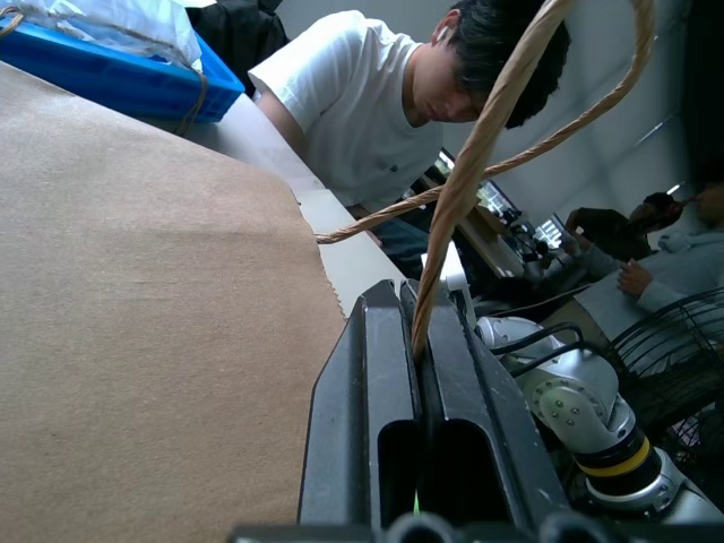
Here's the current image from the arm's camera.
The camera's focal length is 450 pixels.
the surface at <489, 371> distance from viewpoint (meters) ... 0.068
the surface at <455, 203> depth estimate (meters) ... 0.060
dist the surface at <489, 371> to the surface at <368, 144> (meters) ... 0.879
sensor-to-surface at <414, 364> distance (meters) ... 0.068
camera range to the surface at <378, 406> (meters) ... 0.060
